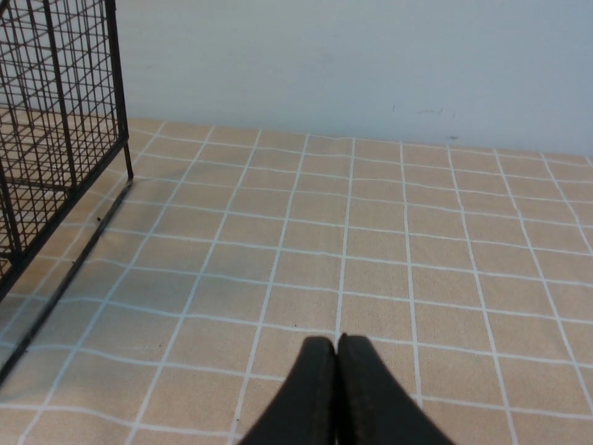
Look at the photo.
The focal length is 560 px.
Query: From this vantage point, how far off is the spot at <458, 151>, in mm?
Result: Close to 592 millimeters.
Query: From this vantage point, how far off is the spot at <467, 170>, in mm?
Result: Close to 558 millimeters.
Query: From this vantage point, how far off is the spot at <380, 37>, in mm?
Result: Close to 559 millimeters.
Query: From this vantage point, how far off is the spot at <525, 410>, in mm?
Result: Close to 315 millimeters.
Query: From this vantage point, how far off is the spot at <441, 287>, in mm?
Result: Close to 404 millimeters.
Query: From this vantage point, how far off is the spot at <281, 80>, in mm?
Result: Close to 595 millimeters.
